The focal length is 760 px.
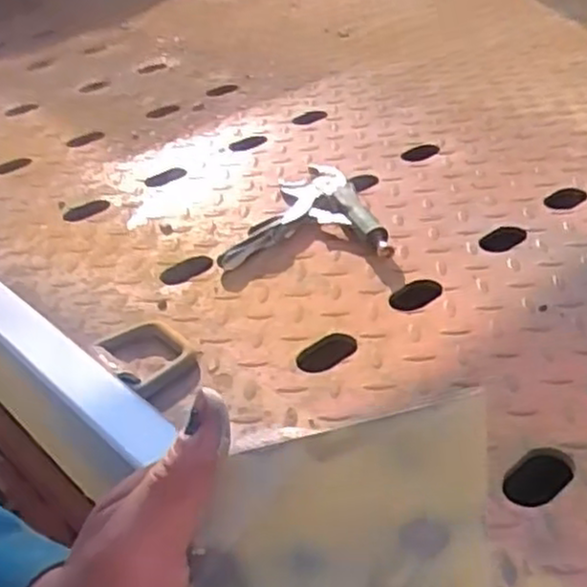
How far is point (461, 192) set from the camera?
0.833 meters

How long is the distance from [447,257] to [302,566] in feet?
1.576

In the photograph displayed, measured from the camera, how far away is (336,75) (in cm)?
122.1

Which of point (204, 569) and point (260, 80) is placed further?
point (260, 80)

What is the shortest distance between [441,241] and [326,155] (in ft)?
0.863

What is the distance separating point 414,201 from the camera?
32.58 inches

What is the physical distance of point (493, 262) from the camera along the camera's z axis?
0.711 meters

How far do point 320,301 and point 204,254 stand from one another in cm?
15.4

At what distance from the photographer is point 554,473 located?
19.24 inches

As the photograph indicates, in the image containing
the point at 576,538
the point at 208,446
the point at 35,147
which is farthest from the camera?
the point at 35,147

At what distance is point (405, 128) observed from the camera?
100.7 cm

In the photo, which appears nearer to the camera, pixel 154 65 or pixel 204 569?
pixel 204 569

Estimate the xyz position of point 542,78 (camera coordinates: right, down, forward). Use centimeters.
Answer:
(36.4, -31.3, 111.7)

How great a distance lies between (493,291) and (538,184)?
219mm

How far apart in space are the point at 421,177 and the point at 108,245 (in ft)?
1.184

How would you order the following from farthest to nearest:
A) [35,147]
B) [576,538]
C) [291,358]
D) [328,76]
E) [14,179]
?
[328,76], [35,147], [14,179], [291,358], [576,538]

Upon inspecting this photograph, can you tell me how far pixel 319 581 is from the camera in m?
0.286

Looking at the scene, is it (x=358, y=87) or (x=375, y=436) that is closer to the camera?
(x=375, y=436)

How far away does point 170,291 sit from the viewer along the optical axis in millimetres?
725

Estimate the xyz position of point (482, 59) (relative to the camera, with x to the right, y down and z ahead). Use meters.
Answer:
(0.298, -0.369, 1.212)

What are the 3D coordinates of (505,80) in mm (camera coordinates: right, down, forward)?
(307, -308, 1111)

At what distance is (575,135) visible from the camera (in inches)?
37.17

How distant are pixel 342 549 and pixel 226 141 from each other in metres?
0.816
